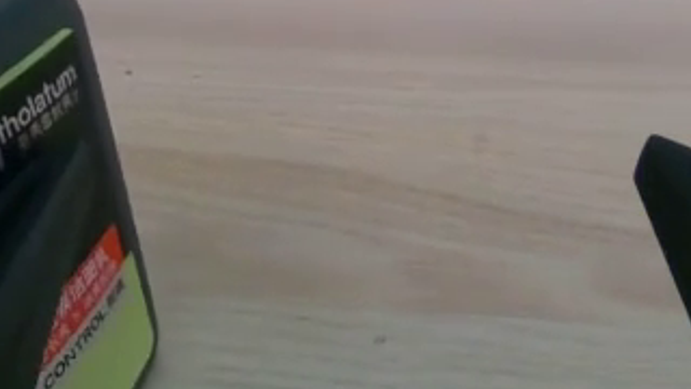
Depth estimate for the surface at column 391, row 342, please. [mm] 190
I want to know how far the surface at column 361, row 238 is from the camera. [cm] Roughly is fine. 22
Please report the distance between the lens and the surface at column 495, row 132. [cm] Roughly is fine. 27
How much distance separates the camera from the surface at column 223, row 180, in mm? 238
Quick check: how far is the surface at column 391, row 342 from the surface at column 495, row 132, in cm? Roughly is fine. 11
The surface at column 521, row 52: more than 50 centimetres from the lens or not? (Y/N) N
